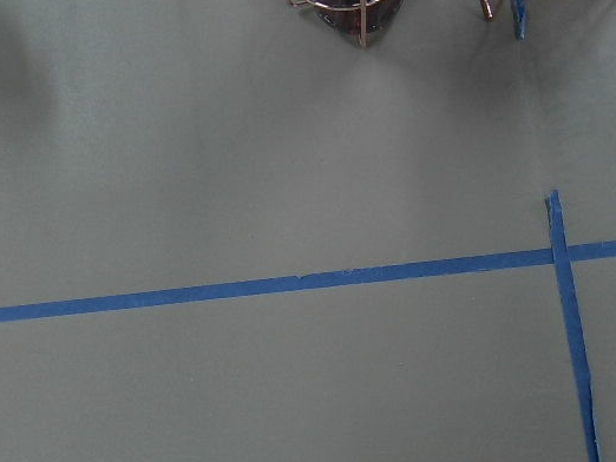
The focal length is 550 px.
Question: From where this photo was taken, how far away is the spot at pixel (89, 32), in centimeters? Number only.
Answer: 41.1

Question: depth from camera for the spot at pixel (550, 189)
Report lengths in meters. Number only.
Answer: 0.346

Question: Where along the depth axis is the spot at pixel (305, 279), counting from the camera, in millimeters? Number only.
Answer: 364

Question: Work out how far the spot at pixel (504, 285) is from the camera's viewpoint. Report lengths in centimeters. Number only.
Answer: 34.4

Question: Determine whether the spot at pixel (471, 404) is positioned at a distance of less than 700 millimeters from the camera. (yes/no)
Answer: Yes

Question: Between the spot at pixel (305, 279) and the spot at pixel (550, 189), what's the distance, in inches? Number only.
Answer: 6.6

